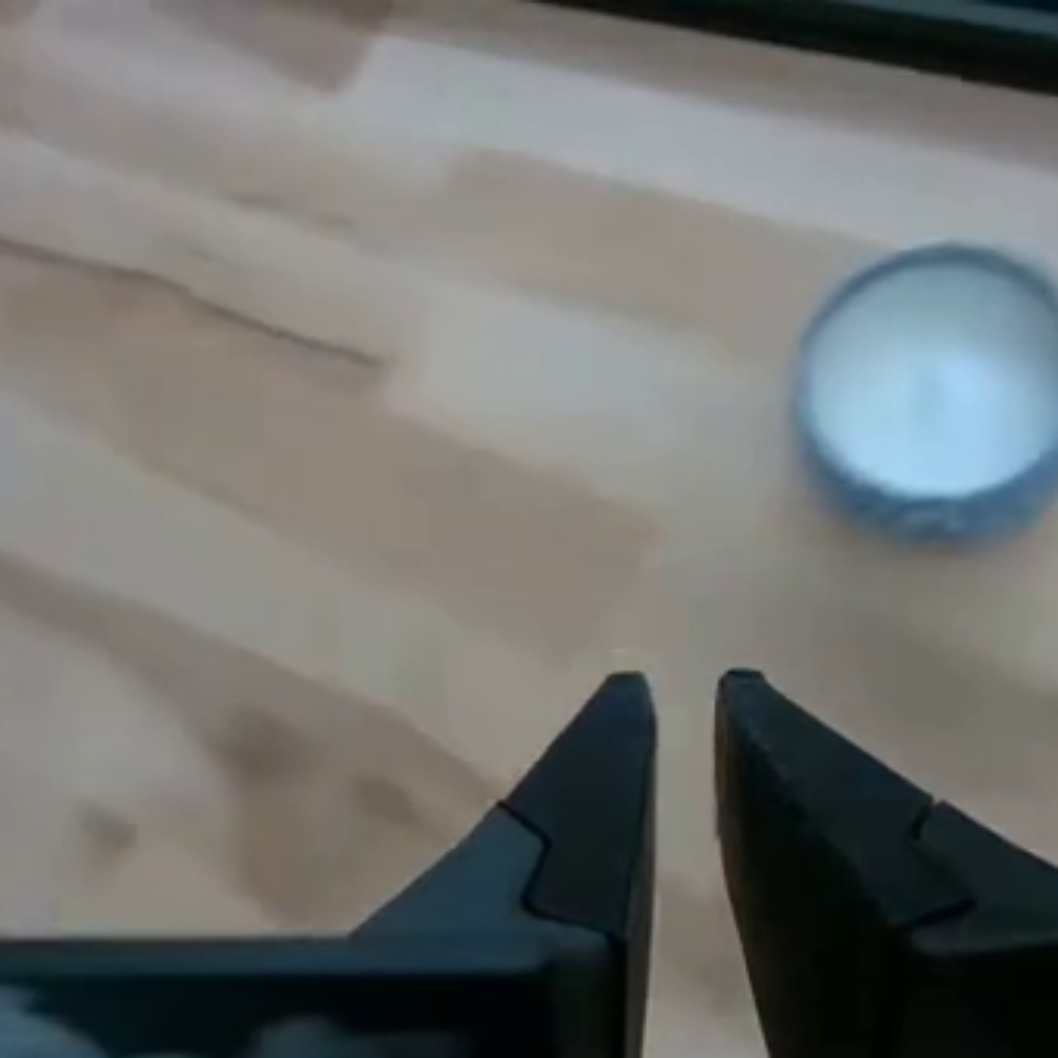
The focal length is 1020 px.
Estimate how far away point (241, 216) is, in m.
0.334
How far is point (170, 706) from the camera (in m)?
0.283
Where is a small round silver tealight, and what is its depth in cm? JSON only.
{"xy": [944, 394], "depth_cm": 21.2}
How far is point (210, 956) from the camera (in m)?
0.037
